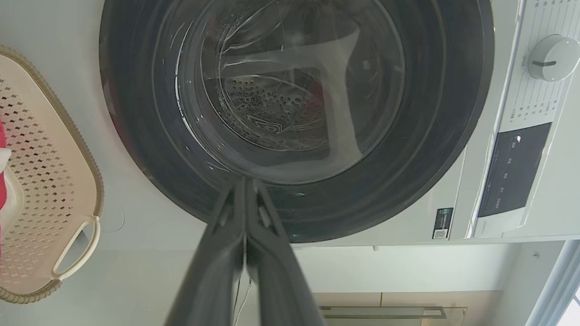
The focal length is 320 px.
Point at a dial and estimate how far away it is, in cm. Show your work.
Position in the image: (558, 50)
Opposite edges: (548, 81), (561, 36)
Apparent span = √((561 - 548)² + (81 - 36)²) = 47 px
Actual span ≈ 4.7 cm
Distance = focal length × actual span / apparent span = 320 × 4.7 / 47 = 32.0 cm
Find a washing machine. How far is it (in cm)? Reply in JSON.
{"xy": [395, 29], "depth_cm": 37.2}
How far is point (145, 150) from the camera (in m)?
0.438
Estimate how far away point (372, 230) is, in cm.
45.9
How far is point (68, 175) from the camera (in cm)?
48.0
